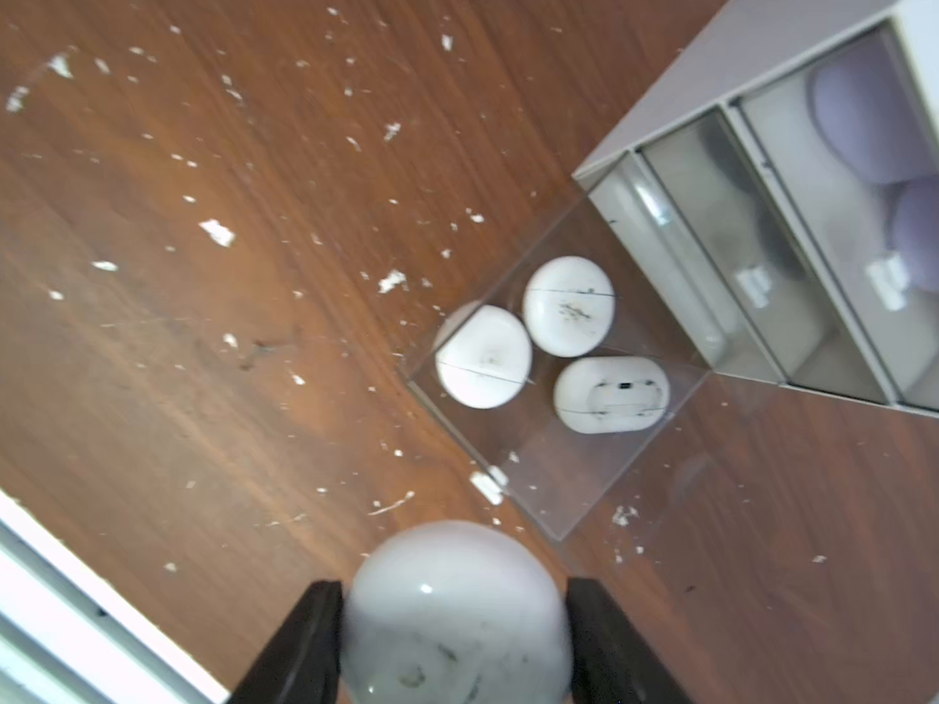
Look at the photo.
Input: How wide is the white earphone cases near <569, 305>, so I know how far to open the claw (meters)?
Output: 0.055 m.
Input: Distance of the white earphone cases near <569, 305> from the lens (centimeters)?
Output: 23.3 cm.
